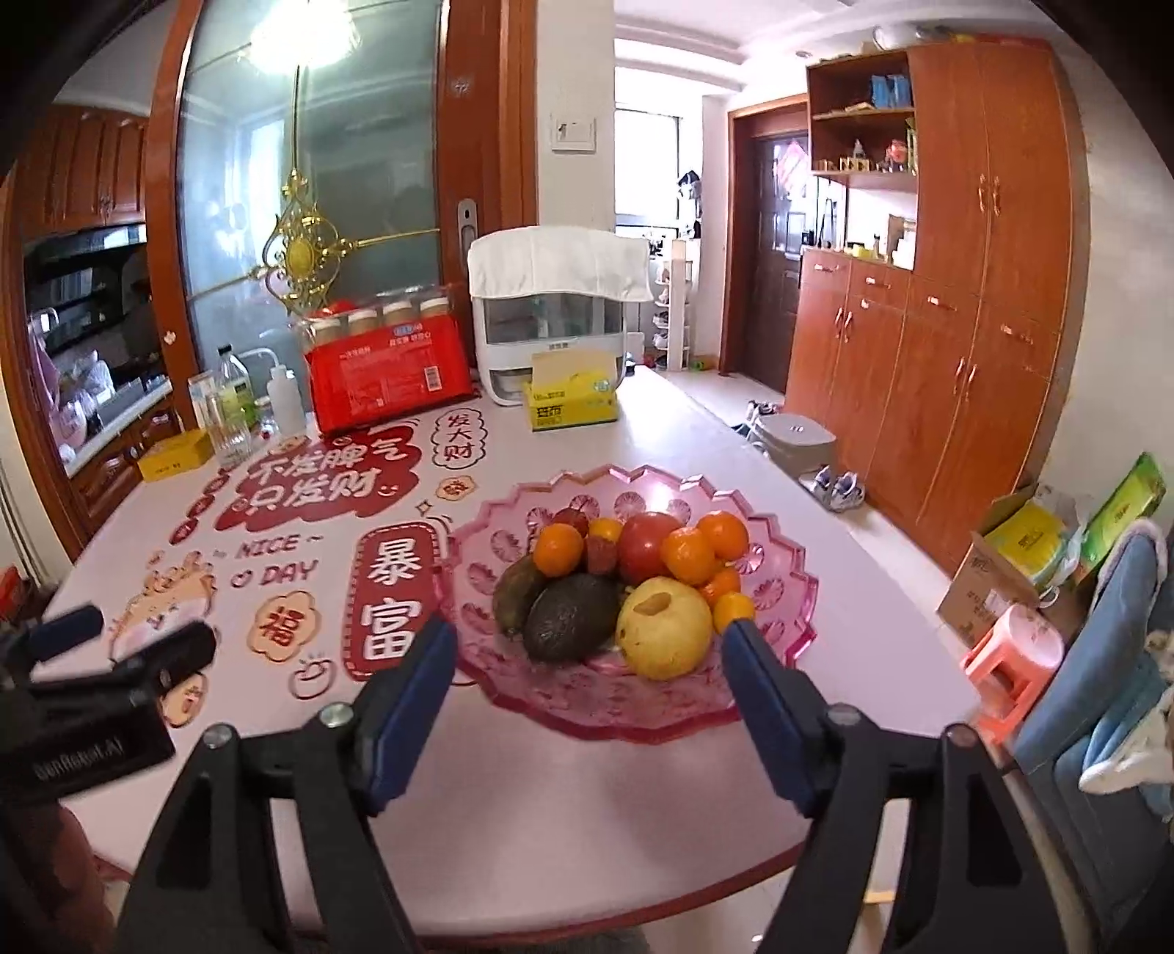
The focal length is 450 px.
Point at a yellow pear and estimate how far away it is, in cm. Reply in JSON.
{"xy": [664, 624], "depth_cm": 27.7}
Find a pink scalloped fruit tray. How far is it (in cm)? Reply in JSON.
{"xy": [778, 616], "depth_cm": 29.2}
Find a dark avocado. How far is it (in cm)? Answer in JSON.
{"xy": [568, 616], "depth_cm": 29.9}
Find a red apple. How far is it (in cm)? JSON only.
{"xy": [645, 542], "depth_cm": 34.8}
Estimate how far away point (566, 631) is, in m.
0.294
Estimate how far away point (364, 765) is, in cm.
6.2
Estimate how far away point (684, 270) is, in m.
2.964
